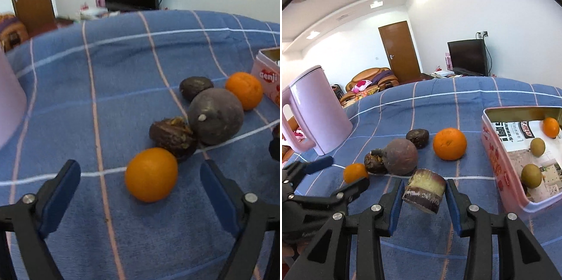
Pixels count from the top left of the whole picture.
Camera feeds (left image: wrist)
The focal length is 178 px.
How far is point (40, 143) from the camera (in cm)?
15.9
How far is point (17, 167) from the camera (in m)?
0.139
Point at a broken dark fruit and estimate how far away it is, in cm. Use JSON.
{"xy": [172, 137], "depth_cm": 13.0}
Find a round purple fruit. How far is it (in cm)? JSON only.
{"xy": [216, 116], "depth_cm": 12.6}
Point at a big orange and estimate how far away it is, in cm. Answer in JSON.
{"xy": [245, 90], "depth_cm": 16.3}
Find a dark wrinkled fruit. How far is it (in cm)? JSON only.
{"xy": [196, 88], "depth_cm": 17.8}
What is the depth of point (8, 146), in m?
0.158
